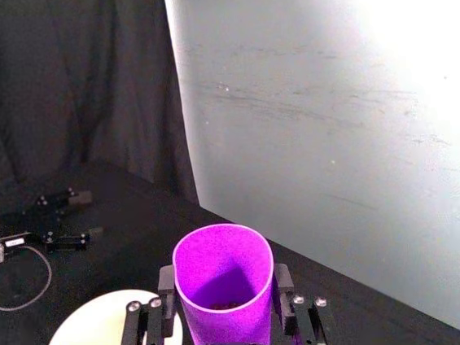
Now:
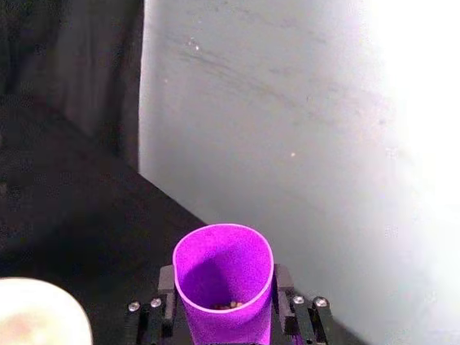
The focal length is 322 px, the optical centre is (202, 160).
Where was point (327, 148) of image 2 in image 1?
[363, 149]
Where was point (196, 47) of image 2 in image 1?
[226, 89]
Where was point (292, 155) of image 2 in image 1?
[332, 162]
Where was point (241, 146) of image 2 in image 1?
[284, 164]
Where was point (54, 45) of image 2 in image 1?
[112, 115]
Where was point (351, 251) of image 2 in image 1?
[414, 241]
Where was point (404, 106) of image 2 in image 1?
[422, 95]
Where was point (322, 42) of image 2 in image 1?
[332, 58]
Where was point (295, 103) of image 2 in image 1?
[323, 116]
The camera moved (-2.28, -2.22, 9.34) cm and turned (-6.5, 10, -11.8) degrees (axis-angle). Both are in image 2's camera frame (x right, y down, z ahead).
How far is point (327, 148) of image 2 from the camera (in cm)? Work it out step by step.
Match in image 1: (363, 149)
Lens distortion: small
Corrected for the turn = (363, 149) rotated by (6.5, -10, 11.8) degrees = (301, 140)
Disparity in x = 301 - 327 = -26 px
Pixels from centre = 301 - 202 = 99 px
Depth = (focal length * move right - pixels from centre * move ahead) / disparity = (322 * (-2.28) - 99 * 9.34) / (-26) = (-734.16 - 924.66) / (-26) = -1658.82 / (-26) = 63.8 cm
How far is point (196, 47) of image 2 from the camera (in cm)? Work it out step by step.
Match in image 1: (226, 89)
Lens distortion: small
Corrected for the turn = (226, 89) rotated by (6.5, -10, 11.8) degrees = (188, 51)
Disparity in x = 188 - 196 = -8 px, too small to triangulate
Depth: about 79.2 cm
